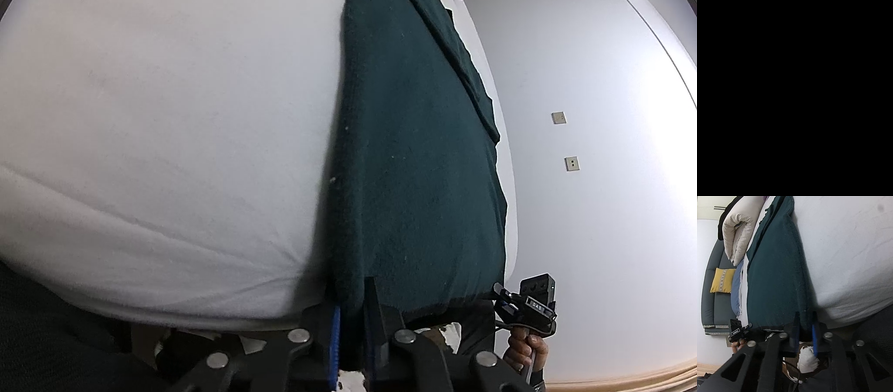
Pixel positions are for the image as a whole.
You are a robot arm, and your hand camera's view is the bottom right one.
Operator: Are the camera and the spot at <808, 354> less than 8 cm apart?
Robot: No.
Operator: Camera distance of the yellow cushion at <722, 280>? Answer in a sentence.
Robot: Relative to the camera, the yellow cushion at <722, 280> sits at a depth of 149.2 cm.
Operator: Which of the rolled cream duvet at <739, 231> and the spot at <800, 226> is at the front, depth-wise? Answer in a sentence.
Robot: Of the rolled cream duvet at <739, 231> and the spot at <800, 226>, the one in front from the camera's view is the spot at <800, 226>.
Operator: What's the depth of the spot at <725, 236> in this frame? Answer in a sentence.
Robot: Looking through the camera, the spot at <725, 236> is about 90.2 cm away.
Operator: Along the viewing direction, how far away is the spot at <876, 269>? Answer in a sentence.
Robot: From the lens, the spot at <876, 269> is about 6.0 cm away.
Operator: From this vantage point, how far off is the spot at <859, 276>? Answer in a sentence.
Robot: Judging by eye, the spot at <859, 276> is 7.4 cm from the camera.
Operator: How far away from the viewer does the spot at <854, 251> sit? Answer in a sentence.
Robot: The image puts the spot at <854, 251> at a depth of 7.4 cm.
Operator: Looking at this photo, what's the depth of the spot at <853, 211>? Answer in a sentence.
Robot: The spot at <853, 211> lies at roughly 6.5 cm from the camera.
